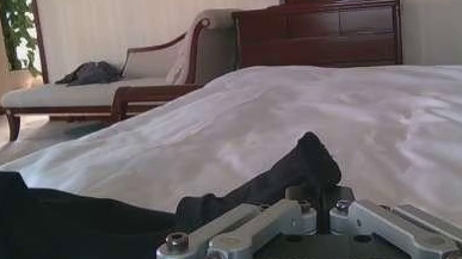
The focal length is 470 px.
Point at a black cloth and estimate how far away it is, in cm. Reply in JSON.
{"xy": [93, 72], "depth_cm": 379.7}
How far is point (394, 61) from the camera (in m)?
3.078
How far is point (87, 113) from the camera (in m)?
3.493
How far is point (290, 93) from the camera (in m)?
1.182
